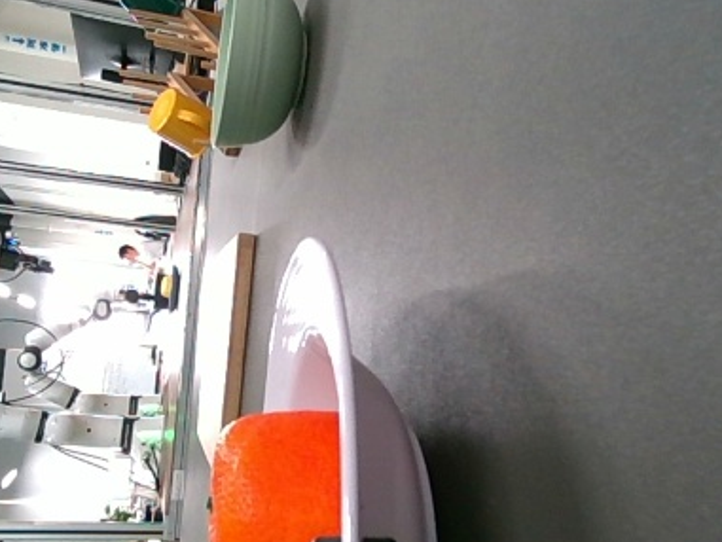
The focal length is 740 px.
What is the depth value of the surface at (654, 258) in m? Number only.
0.134
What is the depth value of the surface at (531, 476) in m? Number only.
0.166
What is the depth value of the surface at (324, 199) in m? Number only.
0.420
